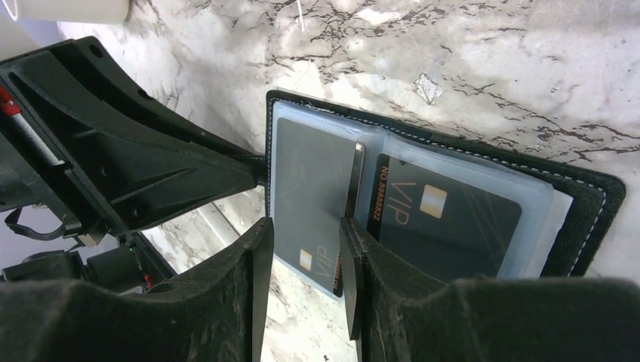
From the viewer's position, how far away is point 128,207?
0.615ft

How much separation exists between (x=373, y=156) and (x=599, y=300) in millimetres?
108

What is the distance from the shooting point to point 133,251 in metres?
0.45

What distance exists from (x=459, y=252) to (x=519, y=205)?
2.8 centimetres

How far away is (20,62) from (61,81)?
16mm

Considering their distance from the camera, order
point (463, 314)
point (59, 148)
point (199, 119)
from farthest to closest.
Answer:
point (199, 119)
point (59, 148)
point (463, 314)

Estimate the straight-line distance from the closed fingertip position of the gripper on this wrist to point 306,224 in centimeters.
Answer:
2.6

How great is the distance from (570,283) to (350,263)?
80 millimetres

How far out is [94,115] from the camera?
0.16m

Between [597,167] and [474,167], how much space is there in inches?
1.31

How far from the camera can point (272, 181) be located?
186 mm

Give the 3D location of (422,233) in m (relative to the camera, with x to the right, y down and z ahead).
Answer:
(0.039, 0.020, 0.127)

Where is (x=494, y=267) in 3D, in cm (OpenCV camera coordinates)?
(5.9, 2.9, 11.1)

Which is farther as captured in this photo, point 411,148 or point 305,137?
point 305,137

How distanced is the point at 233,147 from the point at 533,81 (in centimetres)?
15.9

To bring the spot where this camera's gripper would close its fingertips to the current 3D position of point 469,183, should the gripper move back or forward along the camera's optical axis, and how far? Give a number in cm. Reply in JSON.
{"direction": "back", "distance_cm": 3.9}

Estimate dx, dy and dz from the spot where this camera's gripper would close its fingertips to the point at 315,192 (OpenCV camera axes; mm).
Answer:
(3, -14, 16)

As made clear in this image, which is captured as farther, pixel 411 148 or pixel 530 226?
pixel 411 148

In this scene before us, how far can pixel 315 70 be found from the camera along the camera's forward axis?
0.529 feet

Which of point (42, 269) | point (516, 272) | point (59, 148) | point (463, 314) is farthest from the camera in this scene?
point (42, 269)

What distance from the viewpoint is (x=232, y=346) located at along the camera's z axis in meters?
0.08

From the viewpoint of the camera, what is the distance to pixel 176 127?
19.4 centimetres

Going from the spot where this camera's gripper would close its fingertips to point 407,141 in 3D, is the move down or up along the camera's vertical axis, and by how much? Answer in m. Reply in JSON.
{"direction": "up", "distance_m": 0.035}

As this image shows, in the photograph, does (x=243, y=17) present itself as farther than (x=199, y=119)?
No

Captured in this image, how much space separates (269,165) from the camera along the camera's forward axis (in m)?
0.19

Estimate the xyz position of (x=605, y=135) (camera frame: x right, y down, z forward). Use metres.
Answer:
(0.081, -0.014, 0.092)

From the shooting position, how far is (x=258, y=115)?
20.2cm
